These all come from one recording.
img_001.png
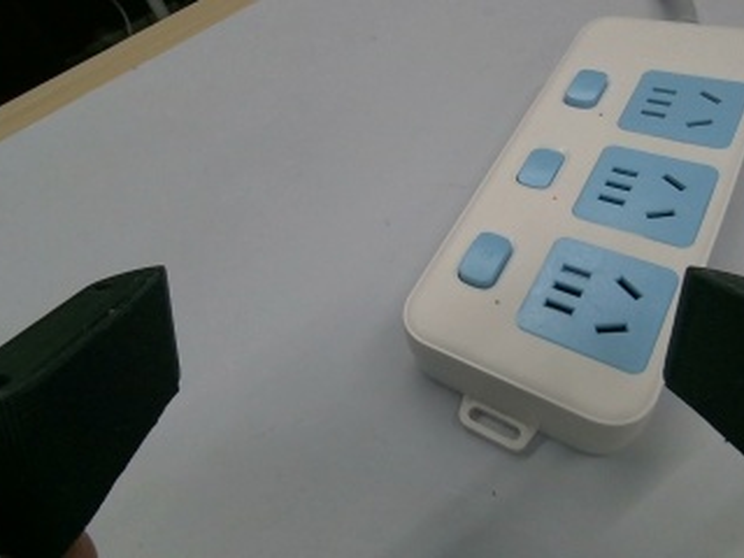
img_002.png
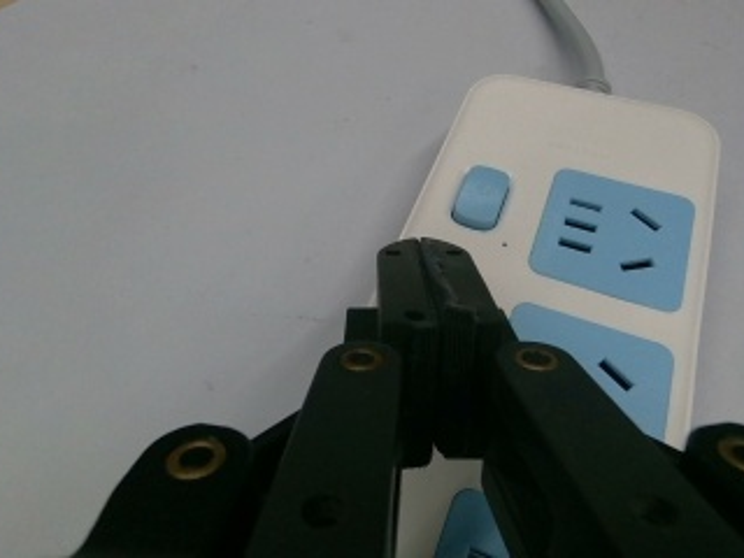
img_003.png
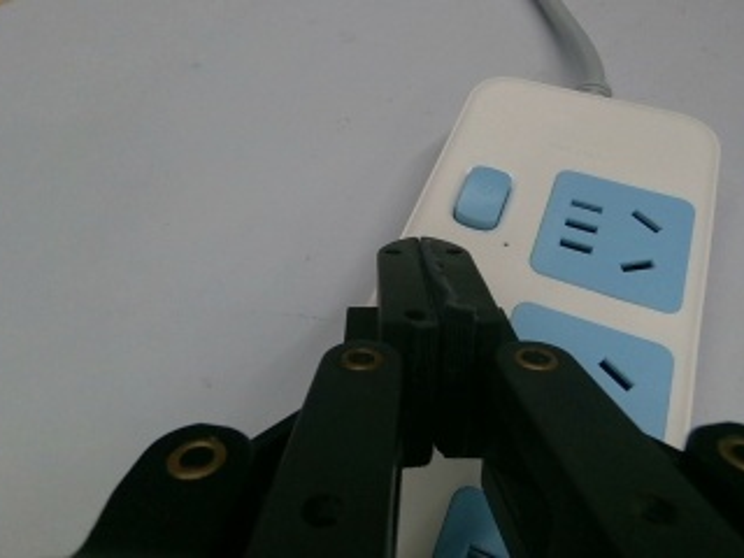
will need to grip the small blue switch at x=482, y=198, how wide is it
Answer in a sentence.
The width across the small blue switch at x=482, y=198 works out to 11 mm.
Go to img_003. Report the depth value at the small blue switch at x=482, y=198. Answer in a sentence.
The z-distance from the camera to the small blue switch at x=482, y=198 is 129 mm.
